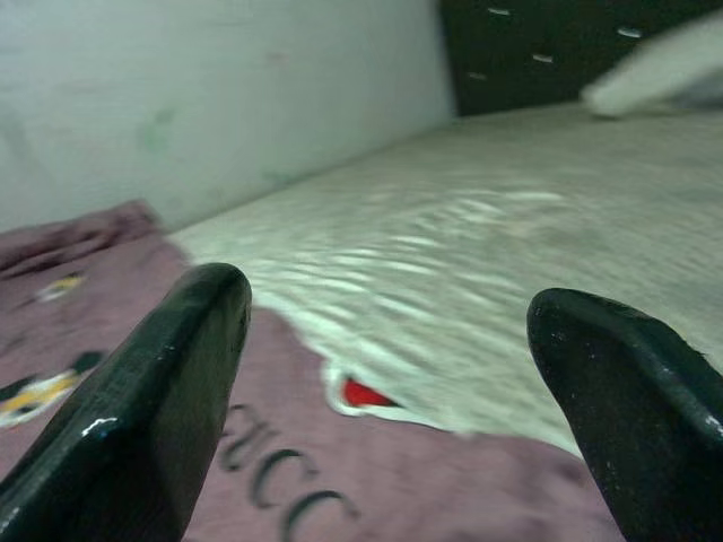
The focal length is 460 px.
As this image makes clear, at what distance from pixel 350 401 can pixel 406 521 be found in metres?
0.109

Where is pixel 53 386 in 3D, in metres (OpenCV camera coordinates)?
(-0.362, 0.137, 0.535)

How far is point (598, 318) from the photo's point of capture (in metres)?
0.079

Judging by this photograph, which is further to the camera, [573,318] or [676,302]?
[676,302]

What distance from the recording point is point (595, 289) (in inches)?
16.24

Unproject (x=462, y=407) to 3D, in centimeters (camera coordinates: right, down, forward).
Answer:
(7.1, 9.9, 32.9)

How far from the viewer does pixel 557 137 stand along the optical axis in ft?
3.091

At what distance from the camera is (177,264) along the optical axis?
0.821 metres

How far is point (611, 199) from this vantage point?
583 mm

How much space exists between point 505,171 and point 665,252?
1.433ft

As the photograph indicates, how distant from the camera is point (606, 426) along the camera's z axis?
0.076 meters

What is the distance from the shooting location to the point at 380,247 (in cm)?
67.2

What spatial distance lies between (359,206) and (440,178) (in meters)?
0.171

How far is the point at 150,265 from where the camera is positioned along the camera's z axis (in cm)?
86.1

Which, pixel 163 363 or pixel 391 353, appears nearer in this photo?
pixel 163 363

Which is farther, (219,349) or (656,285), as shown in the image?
(656,285)

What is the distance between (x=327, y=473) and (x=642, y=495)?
233mm
